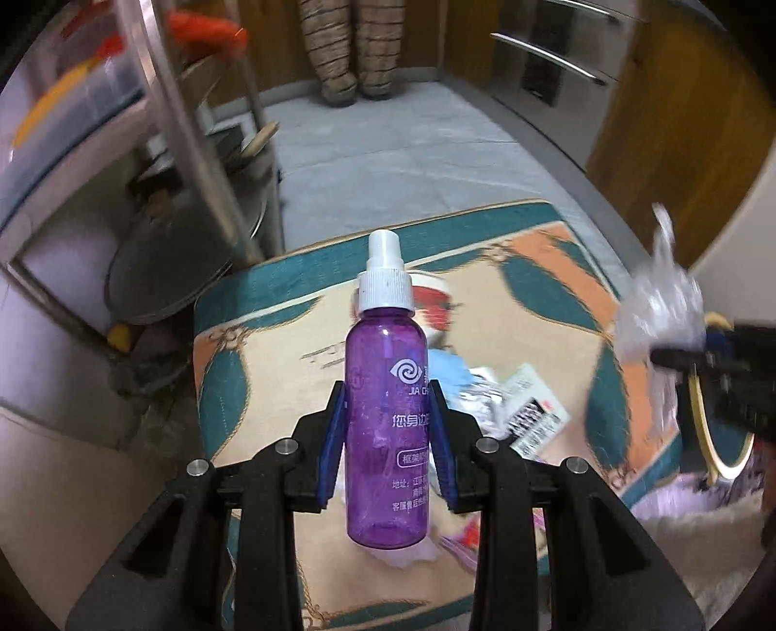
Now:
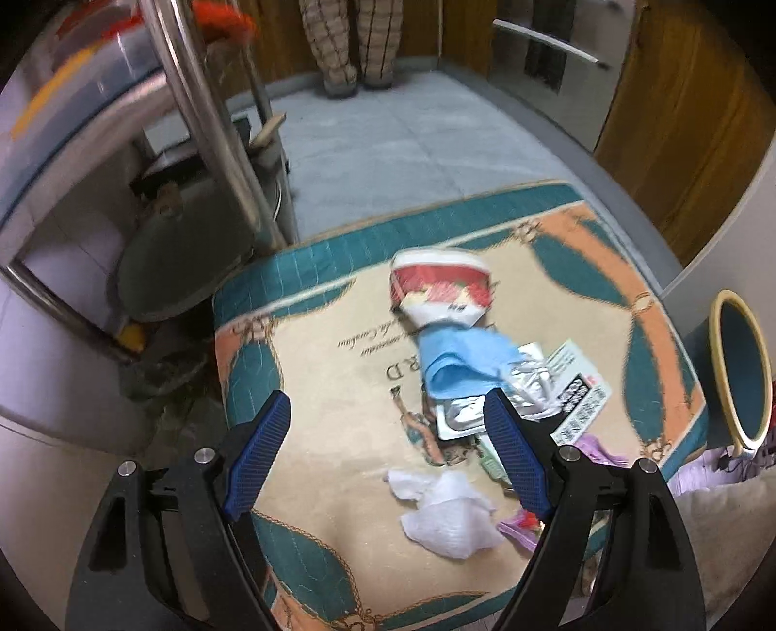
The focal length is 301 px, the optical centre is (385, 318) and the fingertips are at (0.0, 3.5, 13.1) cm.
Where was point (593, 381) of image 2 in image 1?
[549, 406]
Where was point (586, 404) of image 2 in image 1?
[538, 429]
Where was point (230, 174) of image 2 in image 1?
[205, 192]
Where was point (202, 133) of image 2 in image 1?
[179, 154]
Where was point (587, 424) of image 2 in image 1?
[537, 449]
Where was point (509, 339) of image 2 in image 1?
[464, 362]
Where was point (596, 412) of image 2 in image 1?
[550, 437]
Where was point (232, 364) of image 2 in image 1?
[206, 371]
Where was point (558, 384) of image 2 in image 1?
[510, 408]
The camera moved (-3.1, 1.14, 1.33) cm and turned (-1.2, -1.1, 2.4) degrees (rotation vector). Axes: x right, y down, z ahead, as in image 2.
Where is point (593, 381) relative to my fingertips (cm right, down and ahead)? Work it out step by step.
Same point in image 1: (549, 406)
Lens distortion: too large to triangulate
Depth ~ 21.5 cm
Right of the camera ~ 18.5 cm
Down from the camera ~ 5.6 cm
Offset = (right, down, depth) - fingertips = (18.5, 5.6, 21.5) - (0.0, 3.5, 13.1) = (18.5, 2.1, 8.4) cm
Would the fingertips close on that exact spot? no
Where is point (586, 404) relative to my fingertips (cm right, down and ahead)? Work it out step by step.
Same point in image 1: (538, 429)
Lens distortion: too large to triangulate
Depth ~ 20.6 cm
Right of the camera ~ 17.1 cm
Down from the camera ~ 7.3 cm
Offset = (right, down, depth) - fingertips = (17.1, 7.3, 20.6) - (0.0, 3.5, 13.1) = (17.1, 3.8, 7.5) cm
Would the fingertips close on that exact spot? no
